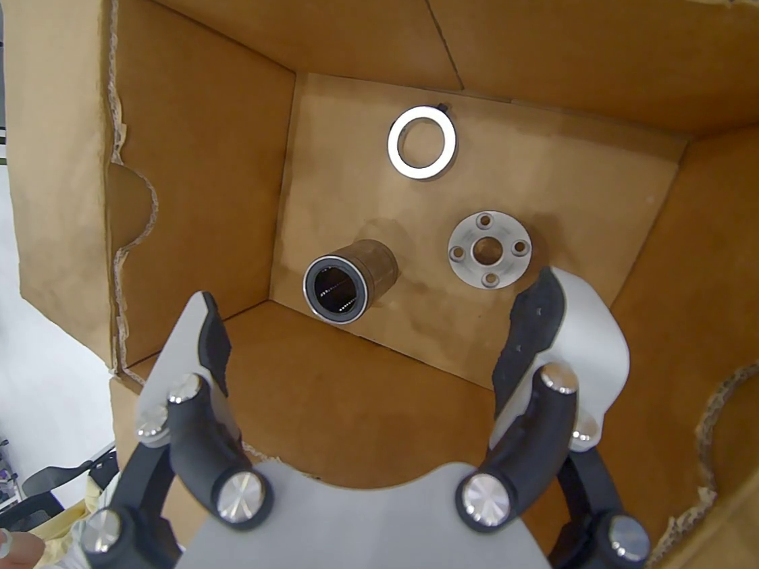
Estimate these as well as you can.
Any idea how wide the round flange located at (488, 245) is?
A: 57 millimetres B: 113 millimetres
A
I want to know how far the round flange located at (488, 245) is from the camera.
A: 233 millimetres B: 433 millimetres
A
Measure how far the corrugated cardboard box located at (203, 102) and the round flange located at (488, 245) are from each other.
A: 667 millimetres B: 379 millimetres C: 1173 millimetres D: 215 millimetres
D
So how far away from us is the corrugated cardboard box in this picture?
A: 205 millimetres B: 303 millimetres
A
